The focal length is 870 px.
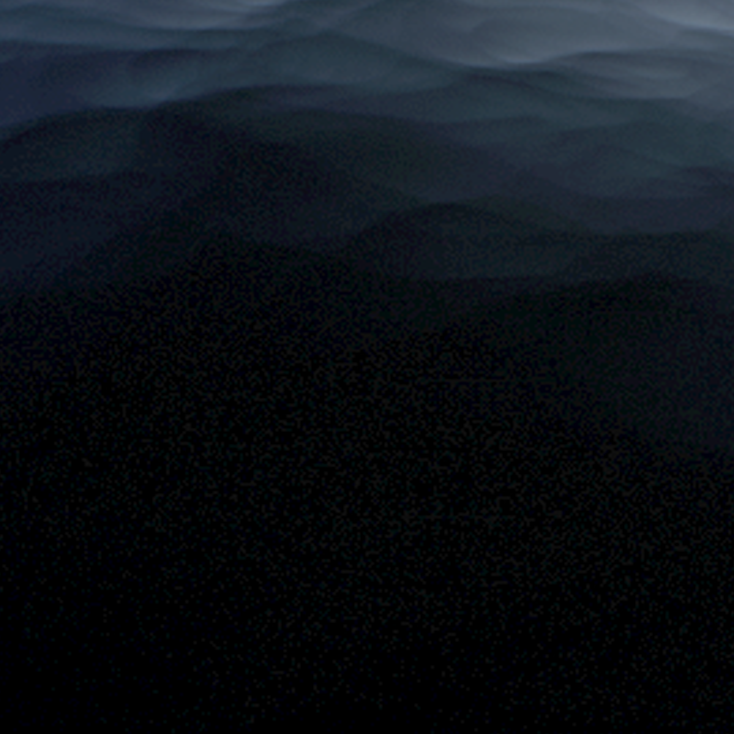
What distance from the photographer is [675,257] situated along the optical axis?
1720 cm

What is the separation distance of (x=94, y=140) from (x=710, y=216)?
44.0 ft

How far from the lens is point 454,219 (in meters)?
17.9

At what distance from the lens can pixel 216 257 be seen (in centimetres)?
1648

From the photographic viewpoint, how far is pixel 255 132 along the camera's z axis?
66.6ft

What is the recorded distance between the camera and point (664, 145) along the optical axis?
2101cm

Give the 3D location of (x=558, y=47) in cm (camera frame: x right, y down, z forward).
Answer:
(571, -937, 2559)

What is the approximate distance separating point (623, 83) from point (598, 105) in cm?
184

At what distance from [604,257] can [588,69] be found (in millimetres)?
9780

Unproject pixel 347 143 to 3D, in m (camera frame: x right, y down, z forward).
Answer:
(-0.34, -5.06, 20.21)

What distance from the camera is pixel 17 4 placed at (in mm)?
25304

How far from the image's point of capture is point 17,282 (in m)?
15.6

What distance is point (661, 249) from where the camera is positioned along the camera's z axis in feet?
57.1

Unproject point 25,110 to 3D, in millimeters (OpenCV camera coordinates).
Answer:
(-7415, -5645, 20536)

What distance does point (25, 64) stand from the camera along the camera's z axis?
2236cm
